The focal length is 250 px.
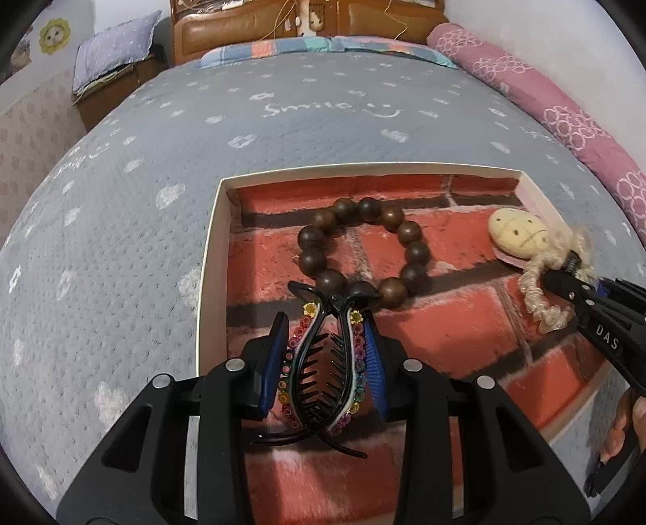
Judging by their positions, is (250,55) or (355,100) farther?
(250,55)

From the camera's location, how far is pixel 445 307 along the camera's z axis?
0.502ft

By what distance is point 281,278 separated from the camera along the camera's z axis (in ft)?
0.546

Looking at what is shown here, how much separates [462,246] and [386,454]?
16.6cm

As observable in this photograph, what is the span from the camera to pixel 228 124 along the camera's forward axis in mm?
334

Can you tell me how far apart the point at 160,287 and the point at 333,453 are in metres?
0.166

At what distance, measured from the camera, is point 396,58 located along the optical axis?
2.718ft

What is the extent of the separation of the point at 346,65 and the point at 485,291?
0.812 metres

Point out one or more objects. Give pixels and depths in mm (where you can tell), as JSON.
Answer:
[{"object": "shallow white box", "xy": [210, 258], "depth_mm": 141}, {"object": "grey quilt", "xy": [282, 133], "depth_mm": 297}, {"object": "brown wooden bead bracelet", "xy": [363, 250]}, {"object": "charm", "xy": [516, 234], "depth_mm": 152}]

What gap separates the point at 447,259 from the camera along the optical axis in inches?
6.98

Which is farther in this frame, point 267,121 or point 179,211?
point 267,121

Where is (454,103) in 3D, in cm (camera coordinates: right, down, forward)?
(30.9, -36.1, 44.5)

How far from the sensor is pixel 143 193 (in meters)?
0.236

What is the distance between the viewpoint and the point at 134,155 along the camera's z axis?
30.3cm

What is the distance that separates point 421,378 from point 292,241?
0.138 m

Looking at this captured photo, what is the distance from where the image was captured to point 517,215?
0.155 m

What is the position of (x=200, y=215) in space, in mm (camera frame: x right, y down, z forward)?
(-112, -38, 208)

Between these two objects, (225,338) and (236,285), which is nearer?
(225,338)
